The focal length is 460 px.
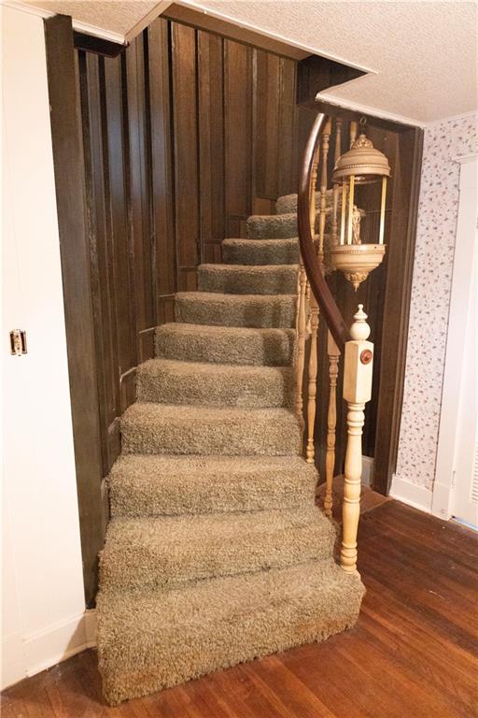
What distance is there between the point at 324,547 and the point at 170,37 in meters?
2.94

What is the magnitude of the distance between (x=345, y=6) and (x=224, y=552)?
189 centimetres

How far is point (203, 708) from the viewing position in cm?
154

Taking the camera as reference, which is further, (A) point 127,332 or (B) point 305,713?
(A) point 127,332

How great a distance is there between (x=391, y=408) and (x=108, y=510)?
177cm

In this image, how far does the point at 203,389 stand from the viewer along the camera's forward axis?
239cm

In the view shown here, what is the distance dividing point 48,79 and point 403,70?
1.32 metres

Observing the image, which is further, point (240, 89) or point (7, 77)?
point (240, 89)

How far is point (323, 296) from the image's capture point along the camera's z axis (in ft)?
6.63

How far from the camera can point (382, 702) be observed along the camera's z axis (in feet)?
5.13

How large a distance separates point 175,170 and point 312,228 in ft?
3.43

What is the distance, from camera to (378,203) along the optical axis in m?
2.87

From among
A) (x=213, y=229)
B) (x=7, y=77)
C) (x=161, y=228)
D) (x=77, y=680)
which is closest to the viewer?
(x=7, y=77)

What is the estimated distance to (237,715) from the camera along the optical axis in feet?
4.97

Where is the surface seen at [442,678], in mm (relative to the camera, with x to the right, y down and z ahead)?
(731, 1142, 1663)

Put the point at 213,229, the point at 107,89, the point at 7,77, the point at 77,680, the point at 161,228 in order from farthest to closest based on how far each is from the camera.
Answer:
1. the point at 213,229
2. the point at 161,228
3. the point at 107,89
4. the point at 77,680
5. the point at 7,77

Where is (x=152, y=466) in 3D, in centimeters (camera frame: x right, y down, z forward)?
(-38, 48, 207)

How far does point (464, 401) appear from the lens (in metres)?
2.57

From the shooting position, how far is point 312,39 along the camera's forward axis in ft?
5.19

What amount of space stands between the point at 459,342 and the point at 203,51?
247 cm

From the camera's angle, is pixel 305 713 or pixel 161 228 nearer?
pixel 305 713

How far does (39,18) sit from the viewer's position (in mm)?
1398

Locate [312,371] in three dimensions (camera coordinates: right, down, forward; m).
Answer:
(0.35, 0.06, 2.22)
